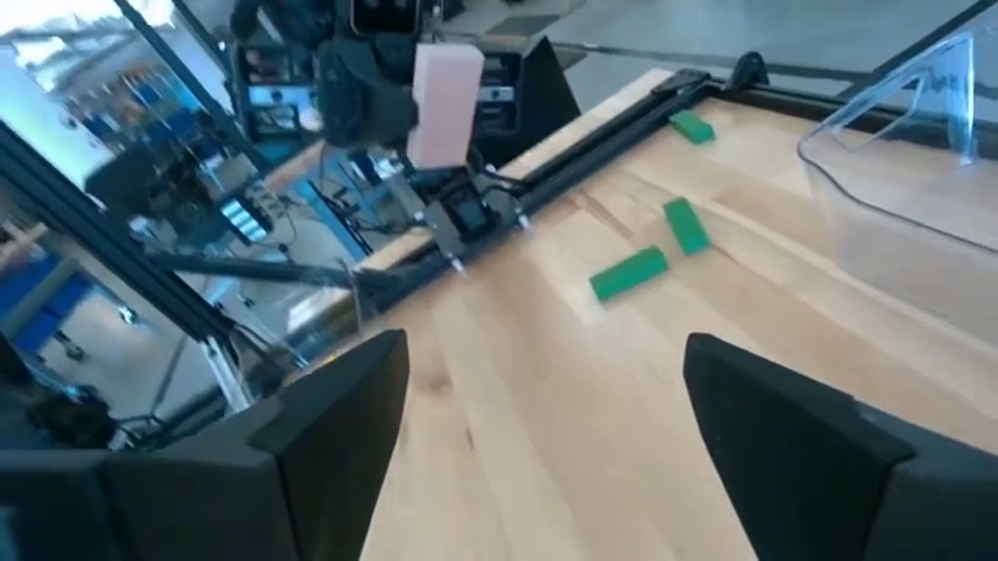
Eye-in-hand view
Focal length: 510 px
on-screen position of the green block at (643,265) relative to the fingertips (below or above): Above.
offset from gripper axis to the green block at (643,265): Right: 13.1 centimeters / down: 10.7 centimeters.
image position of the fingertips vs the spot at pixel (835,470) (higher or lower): Higher.
